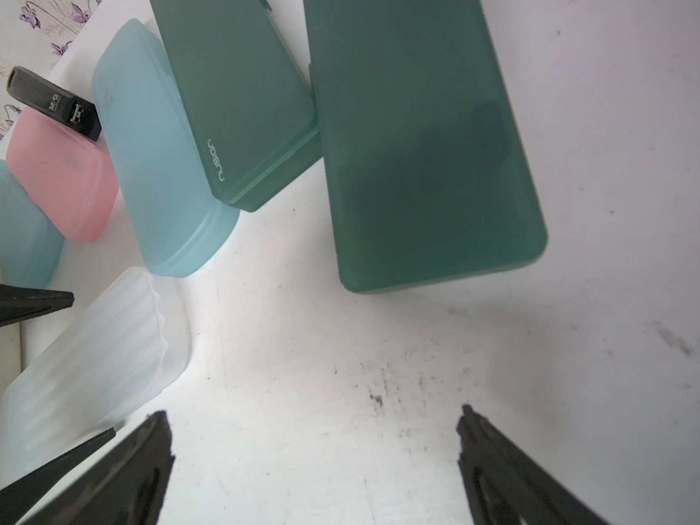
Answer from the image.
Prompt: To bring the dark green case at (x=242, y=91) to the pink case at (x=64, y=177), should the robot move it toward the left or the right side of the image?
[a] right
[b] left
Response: [b] left

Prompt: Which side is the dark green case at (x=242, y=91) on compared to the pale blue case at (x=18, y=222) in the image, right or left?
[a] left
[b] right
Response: [b] right

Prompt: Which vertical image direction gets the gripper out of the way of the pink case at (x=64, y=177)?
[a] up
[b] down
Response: [b] down

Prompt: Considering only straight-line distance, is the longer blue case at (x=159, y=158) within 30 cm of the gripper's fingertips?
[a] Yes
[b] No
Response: [a] Yes

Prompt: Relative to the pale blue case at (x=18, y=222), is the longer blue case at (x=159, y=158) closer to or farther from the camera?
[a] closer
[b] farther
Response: [a] closer

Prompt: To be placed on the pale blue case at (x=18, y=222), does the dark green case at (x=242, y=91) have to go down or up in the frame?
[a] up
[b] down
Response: [b] down

